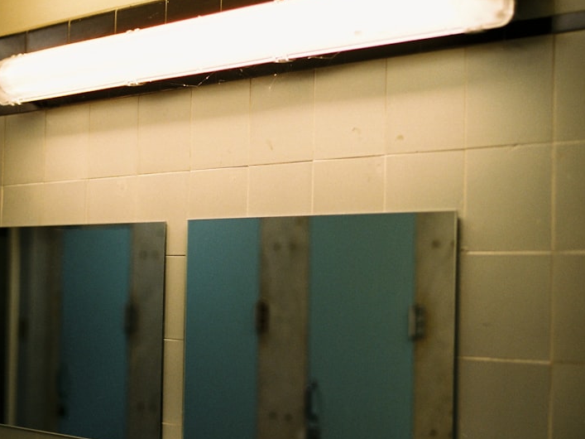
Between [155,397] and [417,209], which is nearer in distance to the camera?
[417,209]

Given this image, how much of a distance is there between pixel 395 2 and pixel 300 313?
0.65 meters

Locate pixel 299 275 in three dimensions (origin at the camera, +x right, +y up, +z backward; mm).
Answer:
(16, -121, -1327)

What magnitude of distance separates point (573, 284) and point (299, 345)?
0.56 metres

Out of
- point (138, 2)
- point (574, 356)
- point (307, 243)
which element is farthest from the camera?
point (138, 2)

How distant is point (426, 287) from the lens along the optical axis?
1186 millimetres

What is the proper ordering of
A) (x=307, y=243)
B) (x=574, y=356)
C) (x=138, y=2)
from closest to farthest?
(x=574, y=356)
(x=307, y=243)
(x=138, y=2)

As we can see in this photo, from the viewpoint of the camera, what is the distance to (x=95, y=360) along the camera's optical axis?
1.60 meters

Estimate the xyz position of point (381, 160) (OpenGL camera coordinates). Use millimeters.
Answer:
(186, 123, -1279)

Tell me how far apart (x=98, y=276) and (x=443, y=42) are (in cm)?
102

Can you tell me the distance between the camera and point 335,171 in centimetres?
133

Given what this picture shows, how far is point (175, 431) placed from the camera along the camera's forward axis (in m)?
1.47

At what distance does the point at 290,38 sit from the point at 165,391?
0.88 meters

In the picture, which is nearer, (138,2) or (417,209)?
(417,209)

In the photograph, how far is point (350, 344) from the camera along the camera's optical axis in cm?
126

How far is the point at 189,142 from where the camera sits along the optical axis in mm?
1520

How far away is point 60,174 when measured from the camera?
1721 millimetres

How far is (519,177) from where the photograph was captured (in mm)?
1144

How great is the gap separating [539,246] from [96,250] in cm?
109

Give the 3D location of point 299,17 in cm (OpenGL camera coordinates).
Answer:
(1, 40, -124)

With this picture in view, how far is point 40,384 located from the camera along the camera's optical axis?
1687 millimetres

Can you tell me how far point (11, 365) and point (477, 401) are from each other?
4.25 feet

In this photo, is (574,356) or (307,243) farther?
(307,243)
